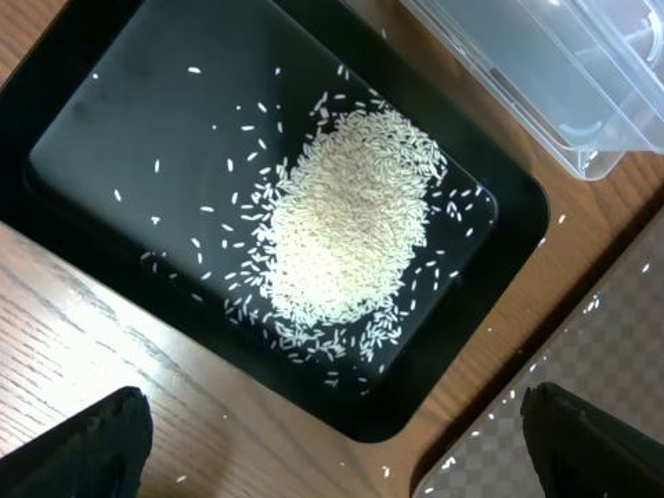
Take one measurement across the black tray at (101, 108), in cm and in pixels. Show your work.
Real span ≈ 27.7 cm
Edge pixels: (45, 33), (488, 310)
Span in pixels = sqrt((488 - 45)^2 + (310 - 33)^2) = 522 px
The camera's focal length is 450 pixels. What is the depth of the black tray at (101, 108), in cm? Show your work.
Distance = focal length * real span / span in pixels = 450 * 27.7 / 522 = 23.9 cm
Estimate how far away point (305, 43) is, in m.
0.26
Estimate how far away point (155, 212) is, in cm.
25.7
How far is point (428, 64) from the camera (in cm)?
28.0
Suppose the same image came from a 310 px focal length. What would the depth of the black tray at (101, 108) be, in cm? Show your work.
Distance = focal length * real span / span in pixels = 310 * 27.7 / 522 = 16.5 cm
